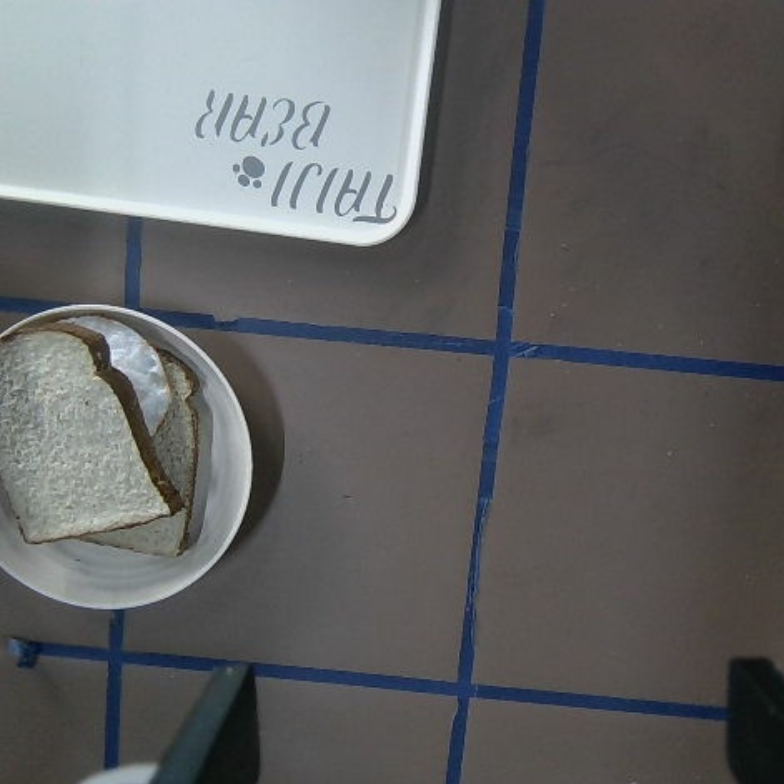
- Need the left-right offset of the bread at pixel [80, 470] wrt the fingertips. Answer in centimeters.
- left by 23.2 centimeters
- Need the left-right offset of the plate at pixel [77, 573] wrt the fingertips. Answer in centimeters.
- left by 25.2 centimeters
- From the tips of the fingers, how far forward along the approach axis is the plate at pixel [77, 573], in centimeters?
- about 35.6 centimeters
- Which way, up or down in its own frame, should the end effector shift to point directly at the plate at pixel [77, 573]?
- down
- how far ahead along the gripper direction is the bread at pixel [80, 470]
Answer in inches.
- about 12.8 inches
